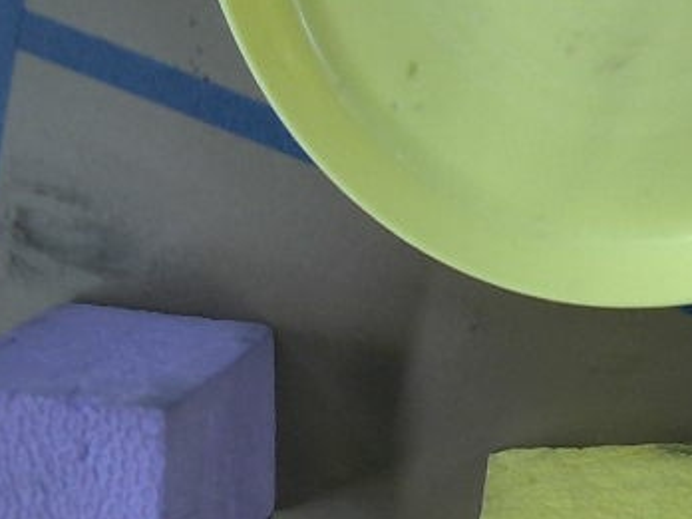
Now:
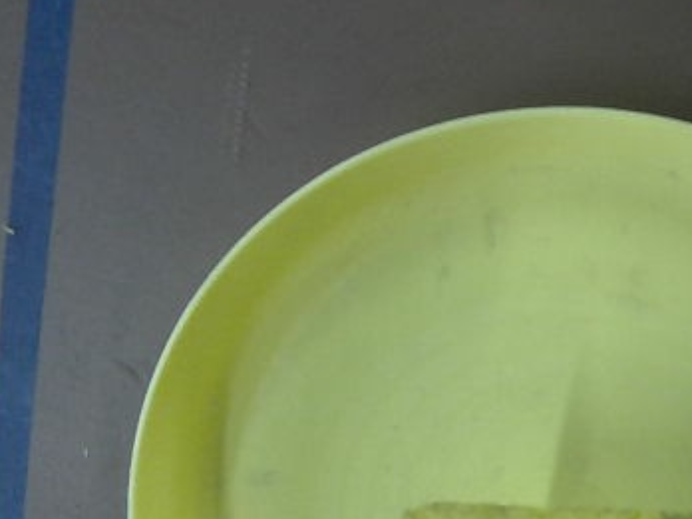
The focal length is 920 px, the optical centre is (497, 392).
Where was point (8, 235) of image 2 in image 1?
out of view
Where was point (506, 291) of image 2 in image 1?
out of view
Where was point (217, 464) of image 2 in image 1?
out of view
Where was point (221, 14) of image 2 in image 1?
out of view
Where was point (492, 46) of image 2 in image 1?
out of view
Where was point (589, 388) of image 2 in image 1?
out of view
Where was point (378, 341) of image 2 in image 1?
out of view
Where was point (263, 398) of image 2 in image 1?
out of view
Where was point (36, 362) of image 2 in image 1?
out of view
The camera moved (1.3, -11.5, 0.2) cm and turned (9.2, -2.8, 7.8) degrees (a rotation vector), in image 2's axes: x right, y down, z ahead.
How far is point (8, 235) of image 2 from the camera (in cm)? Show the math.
In image 1: out of view, so can't triangulate
Estimated depth ≈ 20.7 cm
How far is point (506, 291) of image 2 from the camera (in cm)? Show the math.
In image 1: out of view, so can't triangulate
Estimated depth ≈ 19.5 cm
